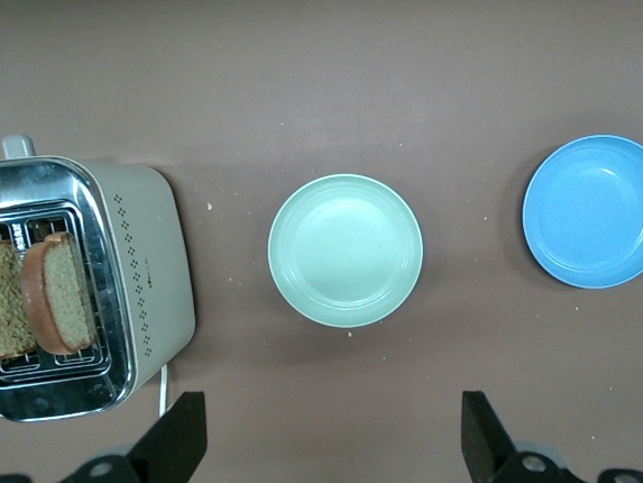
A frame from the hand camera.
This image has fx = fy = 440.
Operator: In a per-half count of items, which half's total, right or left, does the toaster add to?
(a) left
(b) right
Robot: a
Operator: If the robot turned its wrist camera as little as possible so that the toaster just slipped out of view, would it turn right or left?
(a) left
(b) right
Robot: b
